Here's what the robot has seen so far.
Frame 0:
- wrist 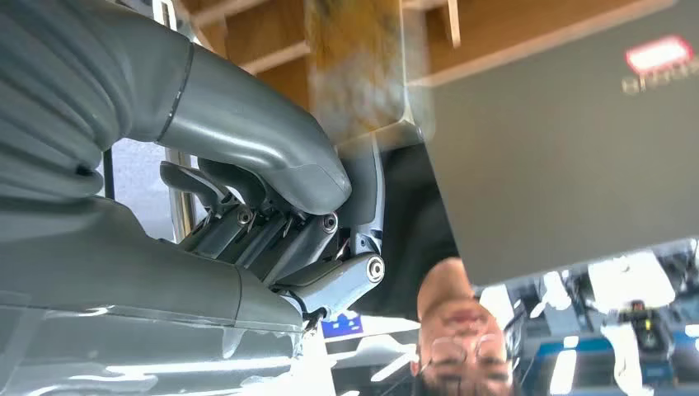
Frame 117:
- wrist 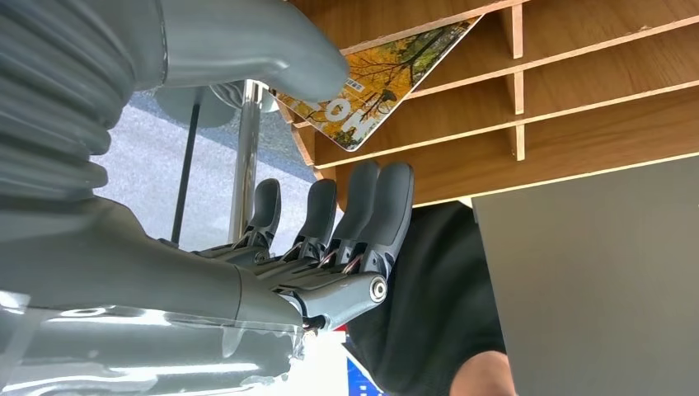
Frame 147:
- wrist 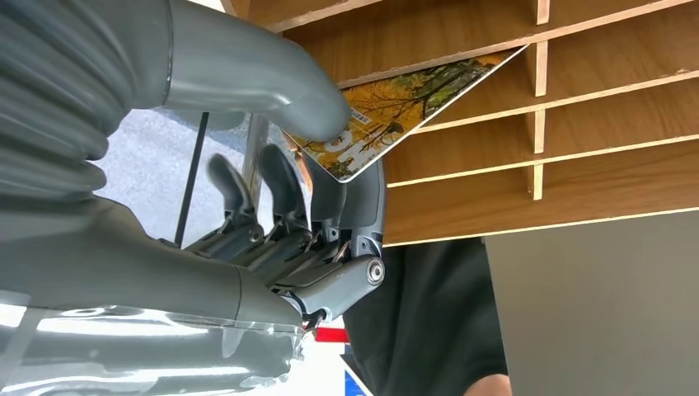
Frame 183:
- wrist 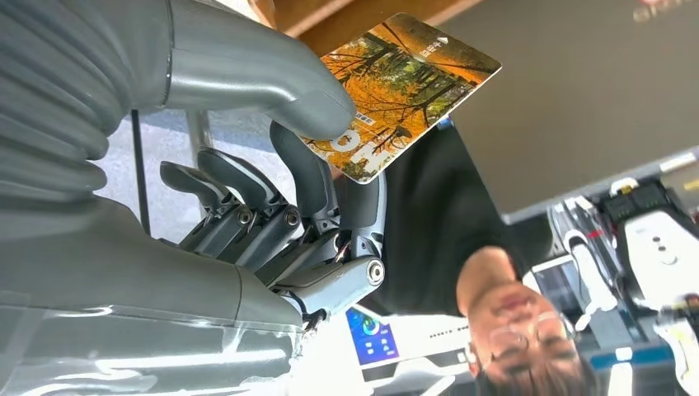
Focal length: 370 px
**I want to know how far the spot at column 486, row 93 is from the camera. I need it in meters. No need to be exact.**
0.26 meters.

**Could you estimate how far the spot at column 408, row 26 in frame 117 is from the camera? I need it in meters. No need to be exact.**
0.14 meters.

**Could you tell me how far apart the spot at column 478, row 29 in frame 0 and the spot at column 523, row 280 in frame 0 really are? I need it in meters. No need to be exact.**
0.15 meters.

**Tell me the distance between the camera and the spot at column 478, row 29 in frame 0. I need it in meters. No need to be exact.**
0.18 meters.

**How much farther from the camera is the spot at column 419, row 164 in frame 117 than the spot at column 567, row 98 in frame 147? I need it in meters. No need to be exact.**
0.08 meters.

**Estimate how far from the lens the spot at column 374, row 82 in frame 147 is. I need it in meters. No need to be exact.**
0.14 meters.

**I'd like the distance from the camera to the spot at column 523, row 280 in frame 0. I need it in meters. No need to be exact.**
0.22 meters.

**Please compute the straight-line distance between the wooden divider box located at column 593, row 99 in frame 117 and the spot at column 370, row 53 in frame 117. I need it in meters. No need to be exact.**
0.10 meters.

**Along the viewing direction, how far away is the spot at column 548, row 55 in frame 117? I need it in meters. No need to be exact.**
0.15 meters.

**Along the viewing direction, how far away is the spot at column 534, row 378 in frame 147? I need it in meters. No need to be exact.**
0.21 meters.

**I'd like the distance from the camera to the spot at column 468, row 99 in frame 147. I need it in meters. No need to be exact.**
0.15 meters.

